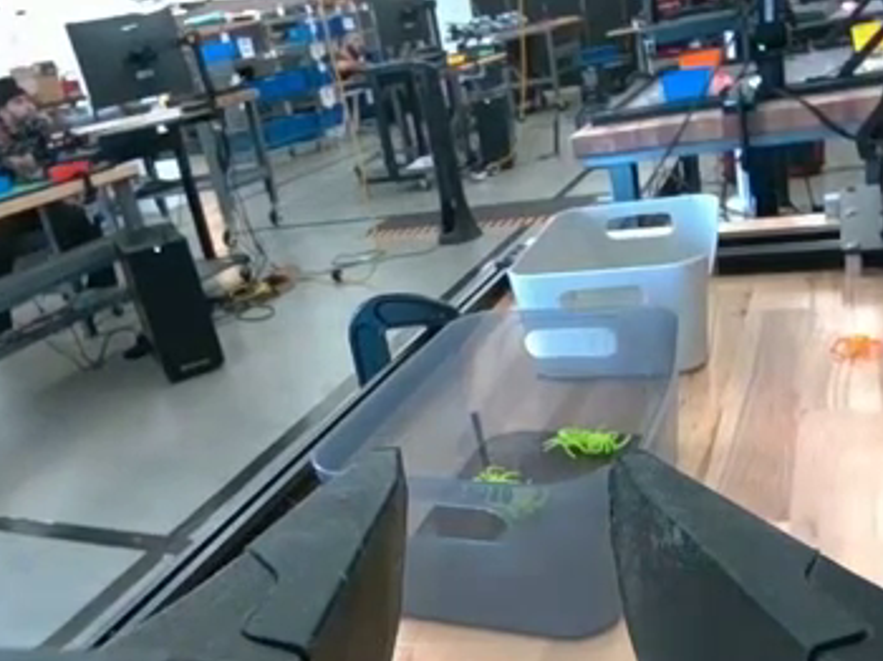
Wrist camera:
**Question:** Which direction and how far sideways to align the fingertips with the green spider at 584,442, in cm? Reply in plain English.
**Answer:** The left/right displacement of the green spider at 584,442 relative to the tool tip is 7.2 centimeters right.

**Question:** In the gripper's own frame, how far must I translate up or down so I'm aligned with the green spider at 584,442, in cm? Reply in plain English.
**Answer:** The TCP, moving up or down in gripper coordinates to center on the green spider at 584,442, needs to go 16.1 centimeters down.

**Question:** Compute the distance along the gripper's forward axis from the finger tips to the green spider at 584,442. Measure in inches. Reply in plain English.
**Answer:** The axial distance from the jaws to the green spider at 584,442 is 13.4 inches.

